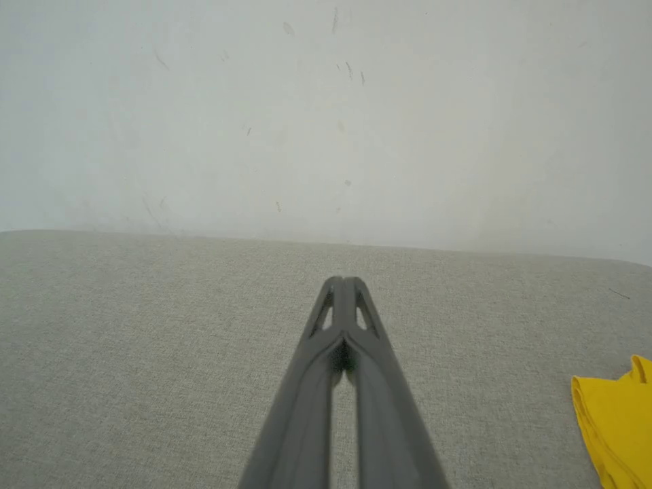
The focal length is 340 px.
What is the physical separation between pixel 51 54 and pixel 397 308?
2.168 ft

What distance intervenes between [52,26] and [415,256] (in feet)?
2.11

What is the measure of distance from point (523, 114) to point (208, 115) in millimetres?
462

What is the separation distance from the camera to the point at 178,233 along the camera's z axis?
2.245ft

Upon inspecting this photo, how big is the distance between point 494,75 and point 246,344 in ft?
1.43

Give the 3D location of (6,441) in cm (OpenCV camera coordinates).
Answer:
(-21.8, 13.4, 22.9)

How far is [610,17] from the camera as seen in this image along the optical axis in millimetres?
357

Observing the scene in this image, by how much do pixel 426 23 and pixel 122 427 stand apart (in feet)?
1.67

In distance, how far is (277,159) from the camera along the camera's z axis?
0.55 meters

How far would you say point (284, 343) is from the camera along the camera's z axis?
0.29 m

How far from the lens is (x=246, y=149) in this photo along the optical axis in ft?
1.81

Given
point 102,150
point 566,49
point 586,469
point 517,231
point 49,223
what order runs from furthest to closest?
point 49,223, point 102,150, point 517,231, point 566,49, point 586,469

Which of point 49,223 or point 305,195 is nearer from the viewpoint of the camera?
point 305,195

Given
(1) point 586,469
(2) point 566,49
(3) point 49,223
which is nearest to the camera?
(1) point 586,469

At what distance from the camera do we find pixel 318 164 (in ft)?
1.76

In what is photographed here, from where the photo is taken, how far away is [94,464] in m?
0.21

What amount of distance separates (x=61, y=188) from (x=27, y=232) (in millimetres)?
141

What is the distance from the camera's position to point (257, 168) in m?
0.57

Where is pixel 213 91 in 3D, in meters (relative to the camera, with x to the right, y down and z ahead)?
(-0.169, -0.230, 0.512)

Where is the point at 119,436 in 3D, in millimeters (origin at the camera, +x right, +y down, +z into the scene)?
(-137, 128, 227)

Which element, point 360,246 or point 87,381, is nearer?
point 87,381

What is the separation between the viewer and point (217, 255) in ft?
1.45

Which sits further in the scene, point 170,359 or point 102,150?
point 102,150
